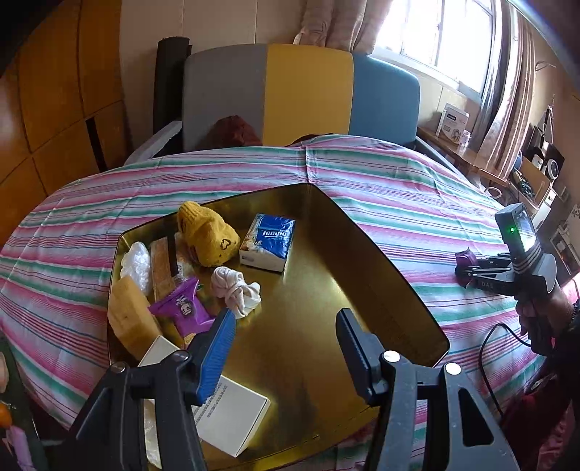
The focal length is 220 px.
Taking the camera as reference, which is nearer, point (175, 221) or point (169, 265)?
point (169, 265)

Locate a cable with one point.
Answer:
(481, 363)

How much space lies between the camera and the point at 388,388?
58mm

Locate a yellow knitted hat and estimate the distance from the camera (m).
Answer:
[206,236], 0.217 m

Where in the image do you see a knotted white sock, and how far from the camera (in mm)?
[235, 290], 204 mm

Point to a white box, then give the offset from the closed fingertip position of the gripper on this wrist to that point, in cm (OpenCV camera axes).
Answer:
[232, 417], offset (-3.4, 7.0, -1.9)

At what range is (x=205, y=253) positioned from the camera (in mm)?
223

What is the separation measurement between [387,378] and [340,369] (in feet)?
0.463

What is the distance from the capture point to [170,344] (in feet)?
0.466

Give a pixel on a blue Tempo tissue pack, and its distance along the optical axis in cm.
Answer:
(270,241), 24.7 cm

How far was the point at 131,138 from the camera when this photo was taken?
1.013 m

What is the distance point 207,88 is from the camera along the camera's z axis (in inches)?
28.70

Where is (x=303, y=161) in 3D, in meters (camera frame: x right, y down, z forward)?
(0.039, -0.201, 0.462)

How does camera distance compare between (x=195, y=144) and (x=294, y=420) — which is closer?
(x=294, y=420)

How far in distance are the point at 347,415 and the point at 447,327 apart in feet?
0.553

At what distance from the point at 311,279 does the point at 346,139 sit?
44.0 centimetres

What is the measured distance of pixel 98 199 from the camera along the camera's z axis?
14.26 inches

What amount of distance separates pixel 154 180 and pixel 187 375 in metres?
0.458

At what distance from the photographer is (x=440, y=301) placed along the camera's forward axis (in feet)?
0.798

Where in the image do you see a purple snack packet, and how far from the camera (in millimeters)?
[185, 306], 176 millimeters

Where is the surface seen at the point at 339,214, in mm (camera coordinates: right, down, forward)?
(67, -47, 265)

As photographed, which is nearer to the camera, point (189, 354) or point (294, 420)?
point (189, 354)

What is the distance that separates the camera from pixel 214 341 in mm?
85
